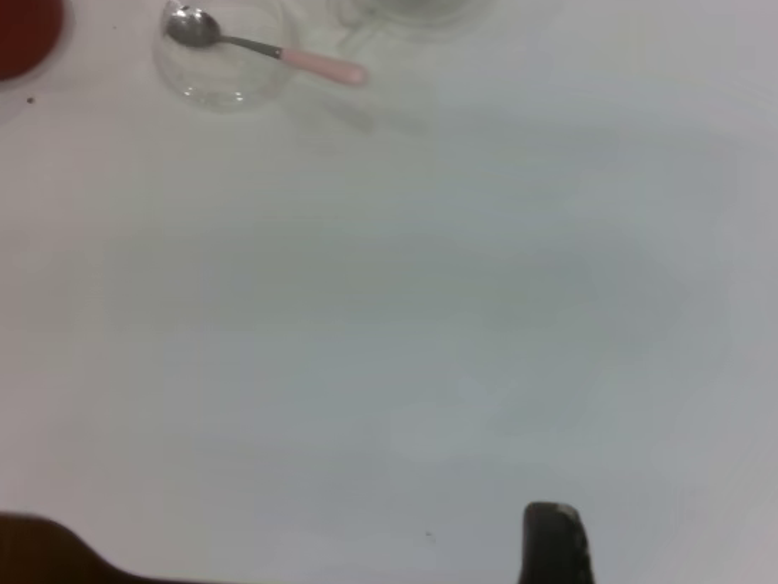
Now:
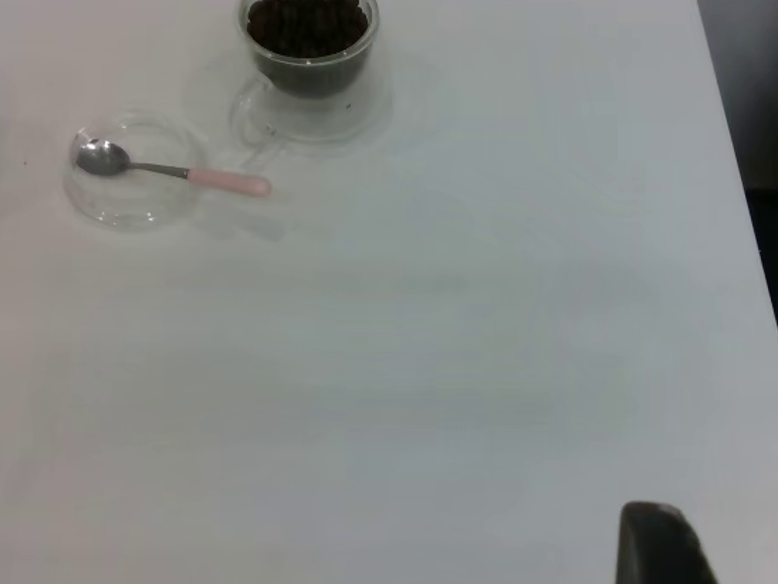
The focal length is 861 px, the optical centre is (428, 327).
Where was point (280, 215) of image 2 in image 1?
[372, 105]
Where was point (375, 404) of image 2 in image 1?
[455, 318]
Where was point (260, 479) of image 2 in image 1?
[334, 383]
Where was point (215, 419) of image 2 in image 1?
[292, 318]
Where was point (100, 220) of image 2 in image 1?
[187, 96]
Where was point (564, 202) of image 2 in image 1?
[678, 115]
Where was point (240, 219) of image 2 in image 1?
[331, 107]
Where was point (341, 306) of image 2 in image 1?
[428, 211]
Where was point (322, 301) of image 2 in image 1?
[409, 204]
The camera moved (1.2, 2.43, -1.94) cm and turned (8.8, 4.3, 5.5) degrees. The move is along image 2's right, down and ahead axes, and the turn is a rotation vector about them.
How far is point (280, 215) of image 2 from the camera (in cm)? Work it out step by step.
Same point in image 1: (372, 105)
Lens distortion: small
Corrected for the turn = (372, 105) rotated by (-8.8, -4.3, -5.5) degrees = (295, 250)
Shift in y = 250 - 215 = 35 px
Pixels from centre = 250 - 327 = -77 px
Depth = (focal length · move down - pixels from centre · move ahead) / shift = (861 · 2.43 - (-77) · (-1.94)) / 35 = (2092.23 - 149.38) / 35 = 1942.85 / 35 = 55.5 cm
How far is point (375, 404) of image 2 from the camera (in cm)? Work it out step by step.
Same point in image 1: (455, 318)
Lens distortion: small
Corrected for the turn = (455, 318) rotated by (-8.8, -4.3, -5.5) degrees = (396, 452)
Shift in y = 452 - 404 = 48 px
Pixels from centre = 452 - 327 = 125 px
Depth = (focal length · move down - pixels from centre · move ahead) / shift = (861 · 2.43 - 125 · (-1.94)) / 48 = (2092.23 - (-242.5)) / 48 = 2334.73 / 48 = 48.6 cm
